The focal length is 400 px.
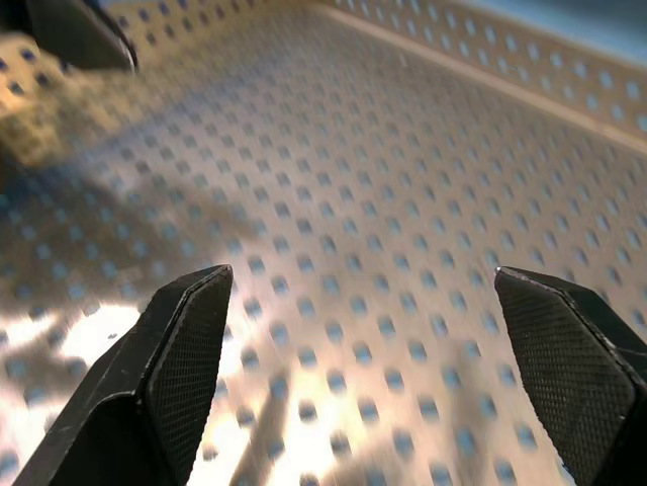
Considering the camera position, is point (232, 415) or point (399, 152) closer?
point (232, 415)

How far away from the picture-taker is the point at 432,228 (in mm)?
193

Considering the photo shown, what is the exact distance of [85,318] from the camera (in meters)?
0.156

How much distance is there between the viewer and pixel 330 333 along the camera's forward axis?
6.21 inches

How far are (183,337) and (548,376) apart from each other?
7.1cm

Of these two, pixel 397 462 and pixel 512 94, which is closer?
pixel 397 462

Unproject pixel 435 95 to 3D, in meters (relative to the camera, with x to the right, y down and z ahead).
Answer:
(0.078, -0.098, 0.262)

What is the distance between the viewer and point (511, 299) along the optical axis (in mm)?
94

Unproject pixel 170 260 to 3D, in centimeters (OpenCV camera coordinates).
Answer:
(-6.5, 0.8, 17.5)

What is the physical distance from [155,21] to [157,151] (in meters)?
0.112

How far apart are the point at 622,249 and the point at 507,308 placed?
137 millimetres

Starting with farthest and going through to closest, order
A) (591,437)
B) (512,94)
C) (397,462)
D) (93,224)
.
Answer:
(512,94) → (93,224) → (397,462) → (591,437)

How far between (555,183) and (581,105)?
0.074 m

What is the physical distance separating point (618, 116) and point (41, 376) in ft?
1.060

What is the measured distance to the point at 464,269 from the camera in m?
0.179

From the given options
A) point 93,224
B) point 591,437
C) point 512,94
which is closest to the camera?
point 591,437

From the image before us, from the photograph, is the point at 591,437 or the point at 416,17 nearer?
the point at 591,437

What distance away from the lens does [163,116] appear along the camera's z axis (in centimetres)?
23.8

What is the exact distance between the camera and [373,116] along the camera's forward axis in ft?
0.804

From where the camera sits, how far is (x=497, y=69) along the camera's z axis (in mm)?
269

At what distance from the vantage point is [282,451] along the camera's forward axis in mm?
132

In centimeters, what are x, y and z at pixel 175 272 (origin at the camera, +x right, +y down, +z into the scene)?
(-6.1, 1.3, 17.1)

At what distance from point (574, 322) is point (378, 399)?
0.285ft
